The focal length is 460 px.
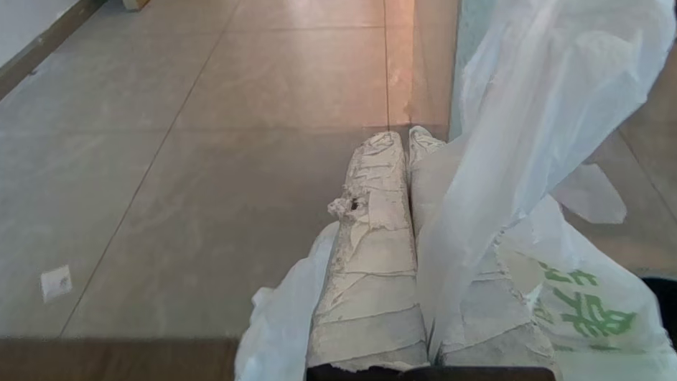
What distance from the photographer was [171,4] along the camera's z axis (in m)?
1.960

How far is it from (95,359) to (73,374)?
0.120ft

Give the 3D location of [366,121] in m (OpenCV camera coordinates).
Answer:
(0.078, -0.191, 1.276)

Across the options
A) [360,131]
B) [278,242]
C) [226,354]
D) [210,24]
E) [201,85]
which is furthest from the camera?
[210,24]

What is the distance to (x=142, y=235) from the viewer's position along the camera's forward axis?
103.6 cm

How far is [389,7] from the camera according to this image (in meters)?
1.807

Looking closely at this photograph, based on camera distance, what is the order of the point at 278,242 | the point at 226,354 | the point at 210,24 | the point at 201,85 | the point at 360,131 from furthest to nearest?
1. the point at 210,24
2. the point at 201,85
3. the point at 360,131
4. the point at 278,242
5. the point at 226,354

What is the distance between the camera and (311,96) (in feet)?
4.545

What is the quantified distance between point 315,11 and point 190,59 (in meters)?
0.532

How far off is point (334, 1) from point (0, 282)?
147.2 centimetres

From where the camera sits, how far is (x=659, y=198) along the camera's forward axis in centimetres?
102.4

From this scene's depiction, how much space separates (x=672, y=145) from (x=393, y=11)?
1.071 m

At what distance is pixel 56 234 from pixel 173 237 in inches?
10.50

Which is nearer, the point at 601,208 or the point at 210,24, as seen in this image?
the point at 601,208

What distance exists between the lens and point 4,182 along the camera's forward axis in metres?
1.194

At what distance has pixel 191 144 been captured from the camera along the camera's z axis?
126.0cm

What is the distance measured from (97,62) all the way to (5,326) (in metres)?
1.025

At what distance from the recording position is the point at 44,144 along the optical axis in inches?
51.38

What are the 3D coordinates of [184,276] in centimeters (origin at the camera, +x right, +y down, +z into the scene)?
(-30.7, 17.0, 94.9)

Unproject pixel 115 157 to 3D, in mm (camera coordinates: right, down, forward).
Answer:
(-583, -88, 1241)

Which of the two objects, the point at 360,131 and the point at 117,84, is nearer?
the point at 360,131

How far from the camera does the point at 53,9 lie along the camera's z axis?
1.734 metres
